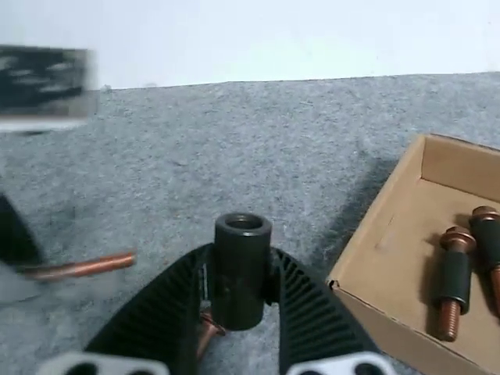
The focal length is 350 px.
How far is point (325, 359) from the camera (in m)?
0.077
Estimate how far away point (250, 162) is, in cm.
32.3
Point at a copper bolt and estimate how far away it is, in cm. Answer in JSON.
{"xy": [207, 328], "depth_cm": 19.9}
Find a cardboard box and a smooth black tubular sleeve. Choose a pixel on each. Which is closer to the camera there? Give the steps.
Cardboard box: pixel (443, 177), depth ≈ 26.7 cm
Smooth black tubular sleeve: pixel (238, 263), depth ≈ 11.7 cm
Compare the depths: 11.7 < 26.7
Closer: smooth black tubular sleeve
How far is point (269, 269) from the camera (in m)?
0.122
